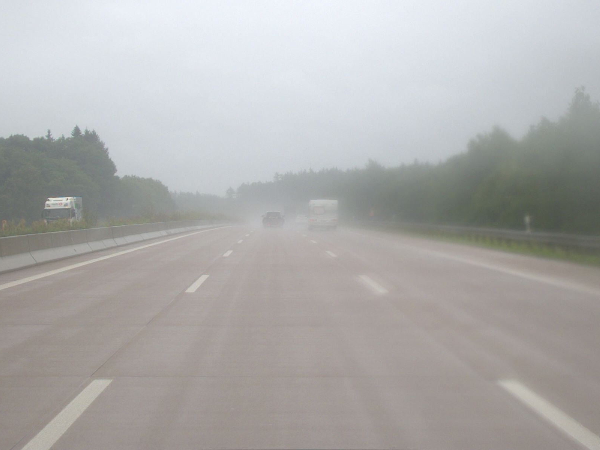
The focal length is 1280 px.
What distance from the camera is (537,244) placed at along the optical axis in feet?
155

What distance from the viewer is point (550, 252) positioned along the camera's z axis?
139 ft

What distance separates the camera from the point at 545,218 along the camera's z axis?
47108mm

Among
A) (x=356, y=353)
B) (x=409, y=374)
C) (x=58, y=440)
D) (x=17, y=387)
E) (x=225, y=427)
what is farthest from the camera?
(x=356, y=353)

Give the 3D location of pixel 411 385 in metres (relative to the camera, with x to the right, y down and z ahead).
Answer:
(0.95, 1.37, 11.03)

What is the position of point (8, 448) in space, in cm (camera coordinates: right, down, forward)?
(-185, 141, 815)

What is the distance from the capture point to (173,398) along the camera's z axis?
10213 mm

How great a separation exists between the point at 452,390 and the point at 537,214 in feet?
121

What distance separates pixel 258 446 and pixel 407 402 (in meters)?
2.06

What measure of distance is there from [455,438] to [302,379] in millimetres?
3160

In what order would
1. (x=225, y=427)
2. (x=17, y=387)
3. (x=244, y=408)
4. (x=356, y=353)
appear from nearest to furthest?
1. (x=225, y=427)
2. (x=244, y=408)
3. (x=17, y=387)
4. (x=356, y=353)

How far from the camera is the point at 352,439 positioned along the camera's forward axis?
8377mm

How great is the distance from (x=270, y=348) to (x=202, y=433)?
5290 mm

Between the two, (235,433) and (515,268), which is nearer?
(235,433)

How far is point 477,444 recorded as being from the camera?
27.8ft

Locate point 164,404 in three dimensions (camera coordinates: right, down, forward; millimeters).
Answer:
(-1079, 1414, 10190)

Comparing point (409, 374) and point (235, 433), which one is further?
point (409, 374)

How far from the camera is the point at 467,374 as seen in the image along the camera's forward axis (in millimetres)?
11829

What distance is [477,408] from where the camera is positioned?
979cm

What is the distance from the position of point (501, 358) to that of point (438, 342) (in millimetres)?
1525

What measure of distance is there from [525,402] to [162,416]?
2824 mm

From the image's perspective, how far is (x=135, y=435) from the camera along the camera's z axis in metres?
8.42

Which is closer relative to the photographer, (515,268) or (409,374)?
(409,374)
